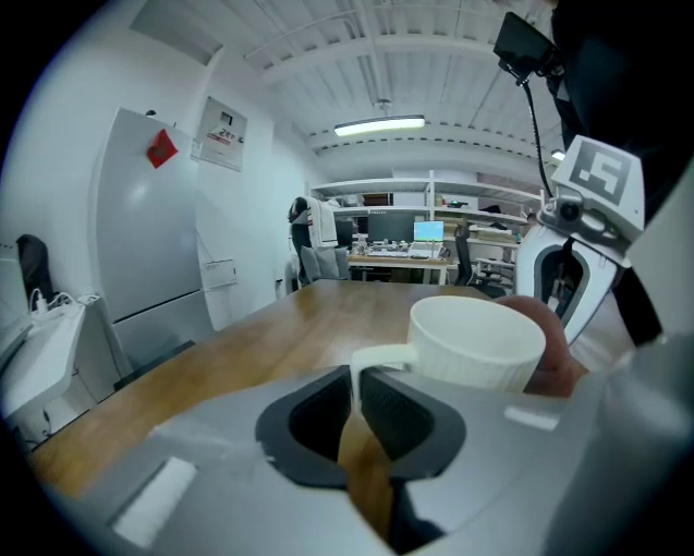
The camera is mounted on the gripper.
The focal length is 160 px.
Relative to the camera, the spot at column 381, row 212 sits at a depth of 2.31 m.
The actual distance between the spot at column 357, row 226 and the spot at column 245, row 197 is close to 3.26 m.
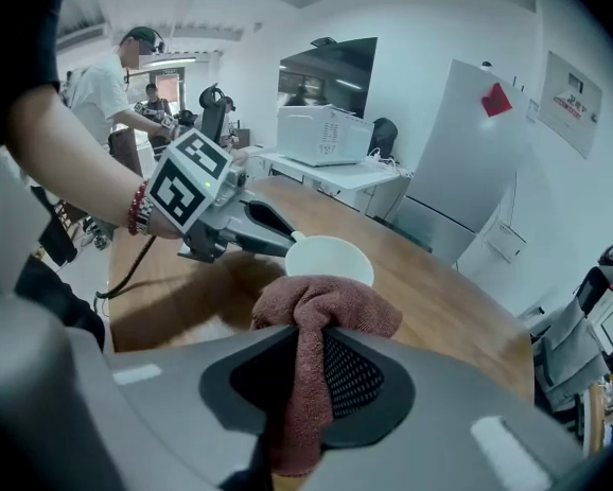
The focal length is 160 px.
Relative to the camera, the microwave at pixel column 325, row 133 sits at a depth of 0.58 m.
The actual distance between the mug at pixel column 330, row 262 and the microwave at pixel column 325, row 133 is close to 0.65 m.
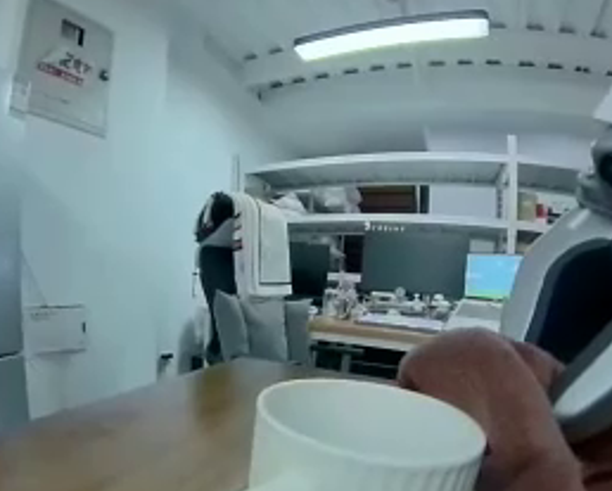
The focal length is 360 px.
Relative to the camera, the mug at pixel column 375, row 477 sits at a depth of 0.09 m.
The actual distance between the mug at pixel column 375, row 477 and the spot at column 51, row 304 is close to 1.54 m.
